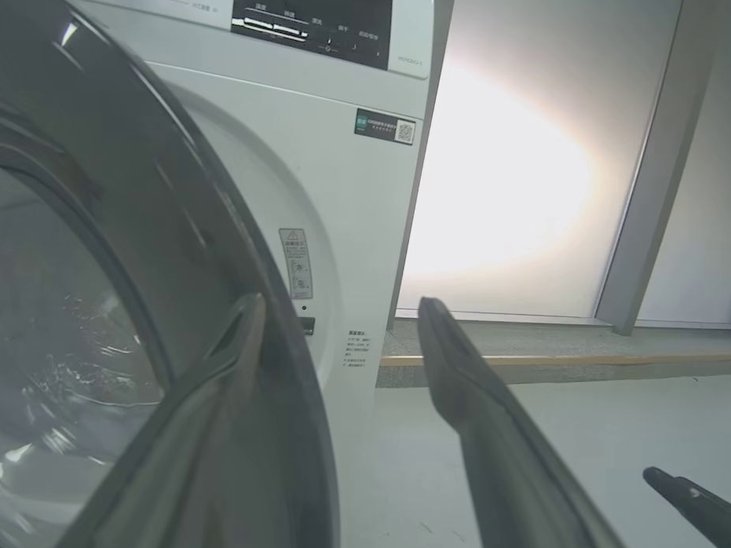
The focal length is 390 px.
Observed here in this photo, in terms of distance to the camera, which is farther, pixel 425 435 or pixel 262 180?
pixel 425 435

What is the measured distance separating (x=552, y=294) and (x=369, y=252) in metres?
1.56

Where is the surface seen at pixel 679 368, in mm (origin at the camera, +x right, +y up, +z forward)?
(1299, -393, 1633)

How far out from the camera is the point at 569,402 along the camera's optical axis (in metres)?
1.35

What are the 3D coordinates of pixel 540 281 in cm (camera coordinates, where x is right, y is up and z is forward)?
(75.3, -3.4, 171.4)

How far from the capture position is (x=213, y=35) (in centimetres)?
32.6

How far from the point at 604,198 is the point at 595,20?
2.246 ft

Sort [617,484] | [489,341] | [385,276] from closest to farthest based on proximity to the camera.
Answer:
[385,276] → [617,484] → [489,341]

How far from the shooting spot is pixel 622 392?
1.46m

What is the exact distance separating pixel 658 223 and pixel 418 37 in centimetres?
167.7

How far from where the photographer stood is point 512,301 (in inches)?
67.60

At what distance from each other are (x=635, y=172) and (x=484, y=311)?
0.87 m

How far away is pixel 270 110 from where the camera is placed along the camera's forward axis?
0.35 meters

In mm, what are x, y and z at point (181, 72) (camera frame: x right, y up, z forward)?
(-158, 173, 320)

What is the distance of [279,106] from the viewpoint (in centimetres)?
35.3

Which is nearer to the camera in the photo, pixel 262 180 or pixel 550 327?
pixel 262 180

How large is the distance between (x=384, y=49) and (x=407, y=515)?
834mm

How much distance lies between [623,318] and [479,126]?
1068 millimetres

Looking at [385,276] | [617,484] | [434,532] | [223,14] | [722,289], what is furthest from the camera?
[722,289]

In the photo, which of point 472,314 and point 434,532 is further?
point 472,314

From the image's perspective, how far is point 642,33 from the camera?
4.784 ft

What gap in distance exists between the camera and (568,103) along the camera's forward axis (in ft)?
4.87

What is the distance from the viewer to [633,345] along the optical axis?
1.64 meters
